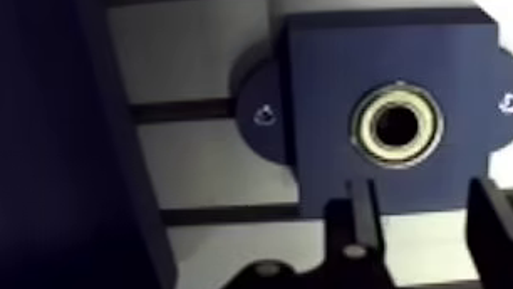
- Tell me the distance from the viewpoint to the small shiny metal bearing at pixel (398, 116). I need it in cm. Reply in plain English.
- From the lens, the small shiny metal bearing at pixel (398, 116) is about 23.4 cm away.
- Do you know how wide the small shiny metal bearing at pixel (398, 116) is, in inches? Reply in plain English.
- The small shiny metal bearing at pixel (398, 116) measures 1.3 in across.
